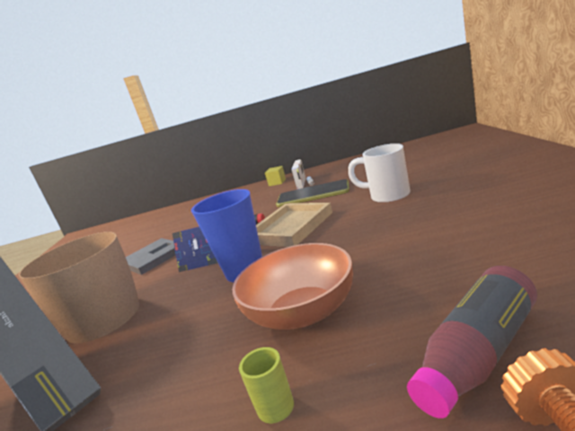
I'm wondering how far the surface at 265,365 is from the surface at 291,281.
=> 6.4 inches
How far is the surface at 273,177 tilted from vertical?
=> 1°
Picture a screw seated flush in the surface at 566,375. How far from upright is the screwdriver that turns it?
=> 90°
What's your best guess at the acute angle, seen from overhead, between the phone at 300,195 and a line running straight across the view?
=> 7°
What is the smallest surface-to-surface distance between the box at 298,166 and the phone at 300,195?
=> 0.9 inches
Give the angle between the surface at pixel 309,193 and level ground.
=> 2°
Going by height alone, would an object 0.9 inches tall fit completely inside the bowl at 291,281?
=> yep
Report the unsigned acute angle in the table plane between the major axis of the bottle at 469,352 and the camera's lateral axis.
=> 43°
